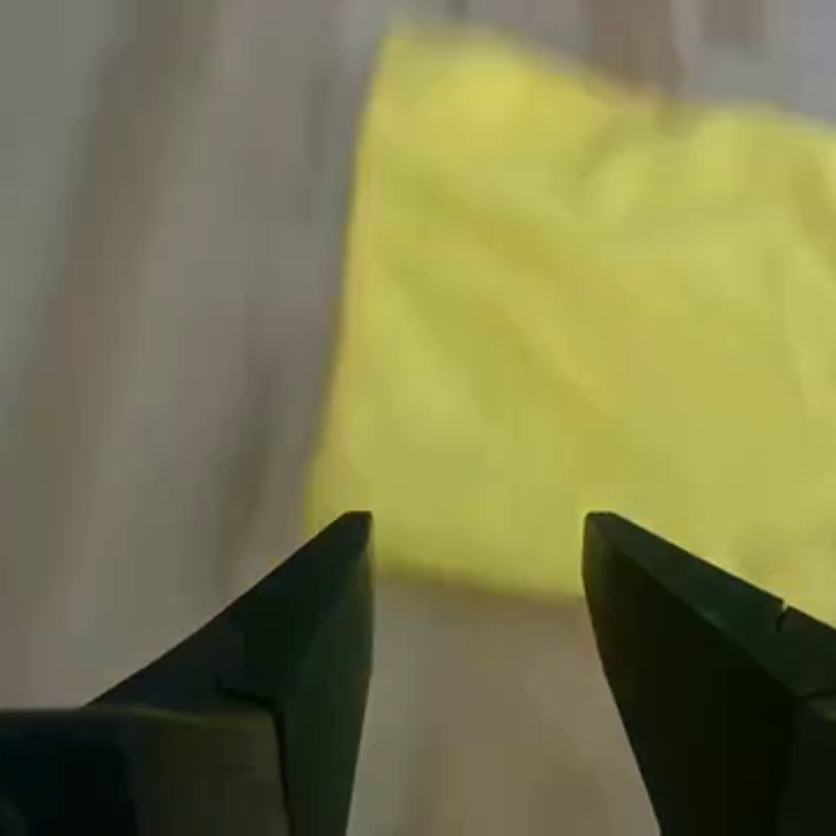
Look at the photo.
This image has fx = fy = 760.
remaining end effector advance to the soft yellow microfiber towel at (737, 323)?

145 mm.

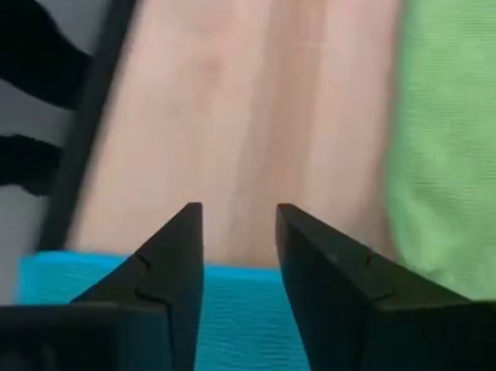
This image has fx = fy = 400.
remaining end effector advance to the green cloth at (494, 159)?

35 mm.

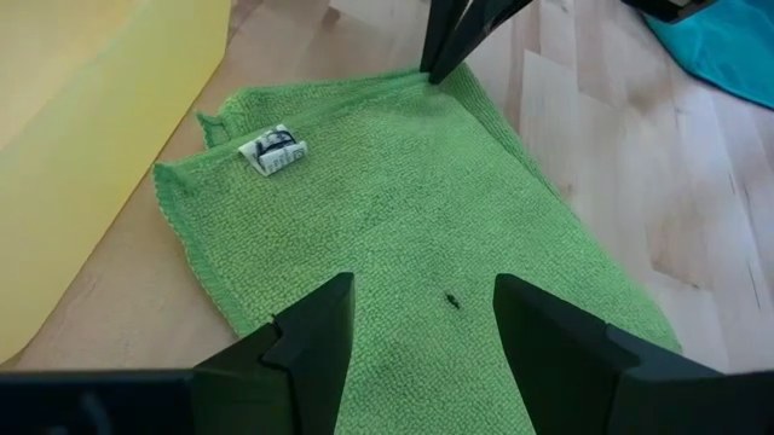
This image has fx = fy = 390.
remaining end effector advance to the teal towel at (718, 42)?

299 mm.

